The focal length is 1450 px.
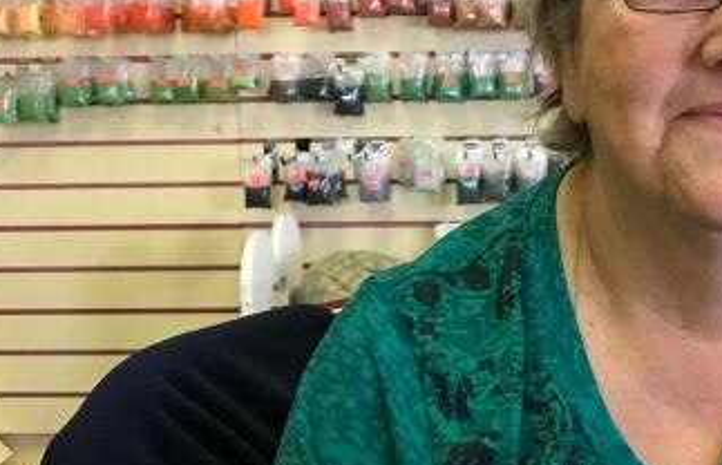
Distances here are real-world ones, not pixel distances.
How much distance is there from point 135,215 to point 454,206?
101 centimetres

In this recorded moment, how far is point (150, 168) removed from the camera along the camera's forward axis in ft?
15.0

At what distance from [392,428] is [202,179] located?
10.9 feet

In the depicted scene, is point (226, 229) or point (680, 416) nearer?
point (680, 416)

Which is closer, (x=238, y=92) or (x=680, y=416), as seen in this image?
(x=680, y=416)

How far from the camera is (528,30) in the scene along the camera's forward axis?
1.50 metres

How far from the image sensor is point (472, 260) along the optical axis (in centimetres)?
140

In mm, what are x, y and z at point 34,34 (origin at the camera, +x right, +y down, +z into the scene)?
(-984, -600, 4538)

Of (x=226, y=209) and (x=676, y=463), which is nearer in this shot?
(x=676, y=463)

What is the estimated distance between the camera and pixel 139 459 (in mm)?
1322

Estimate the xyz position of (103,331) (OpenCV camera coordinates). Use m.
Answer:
(-0.80, 0.31, 4.67)

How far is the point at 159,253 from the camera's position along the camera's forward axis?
4.60 meters

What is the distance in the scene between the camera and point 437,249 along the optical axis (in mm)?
1407

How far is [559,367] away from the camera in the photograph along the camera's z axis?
1.32m

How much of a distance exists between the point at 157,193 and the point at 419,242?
827 millimetres

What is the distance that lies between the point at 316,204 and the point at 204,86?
19.2 inches

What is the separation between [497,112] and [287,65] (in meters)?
0.64

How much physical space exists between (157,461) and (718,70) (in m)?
0.61

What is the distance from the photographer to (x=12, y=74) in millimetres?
4599

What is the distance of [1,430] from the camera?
480 centimetres

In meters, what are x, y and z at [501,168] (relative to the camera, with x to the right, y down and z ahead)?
(0.41, -0.19, 4.21)
